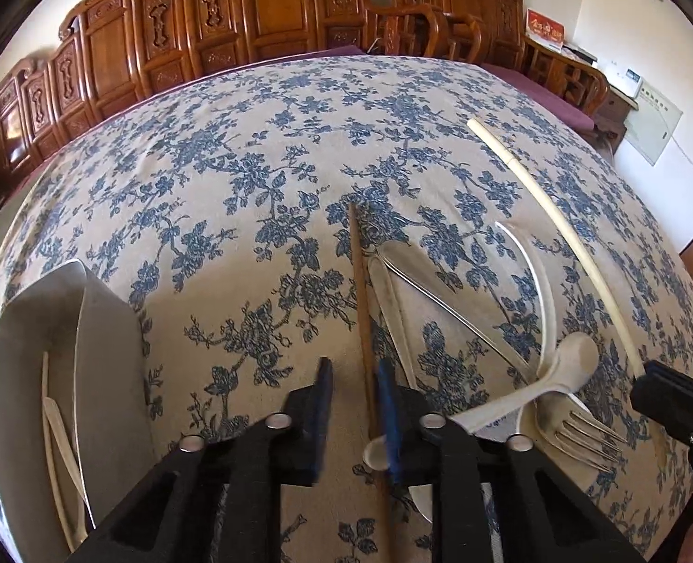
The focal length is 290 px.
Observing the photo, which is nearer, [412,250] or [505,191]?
[412,250]

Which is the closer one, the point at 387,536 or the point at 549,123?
the point at 387,536

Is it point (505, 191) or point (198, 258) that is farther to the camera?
point (505, 191)

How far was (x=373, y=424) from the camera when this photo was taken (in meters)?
0.116

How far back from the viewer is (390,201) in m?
0.191

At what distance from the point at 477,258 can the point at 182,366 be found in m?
0.182

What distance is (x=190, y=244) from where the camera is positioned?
172 mm

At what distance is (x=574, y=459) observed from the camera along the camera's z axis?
85 millimetres

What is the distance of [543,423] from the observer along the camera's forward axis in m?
0.102

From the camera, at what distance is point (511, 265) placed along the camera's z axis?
0.537 ft

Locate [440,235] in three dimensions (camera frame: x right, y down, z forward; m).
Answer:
(0.059, -0.030, 0.174)

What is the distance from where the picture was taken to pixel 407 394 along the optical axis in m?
0.092

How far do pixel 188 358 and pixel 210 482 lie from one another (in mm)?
90

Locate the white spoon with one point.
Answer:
(535, 391)

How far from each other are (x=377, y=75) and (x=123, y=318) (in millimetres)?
441

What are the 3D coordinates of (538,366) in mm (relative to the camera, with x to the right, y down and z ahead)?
(97, 42, 117)

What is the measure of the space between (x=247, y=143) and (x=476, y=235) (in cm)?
21.6

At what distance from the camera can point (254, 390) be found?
124 mm

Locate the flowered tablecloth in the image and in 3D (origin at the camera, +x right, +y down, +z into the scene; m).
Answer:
(244, 173), at (-0.083, -0.088, 0.212)
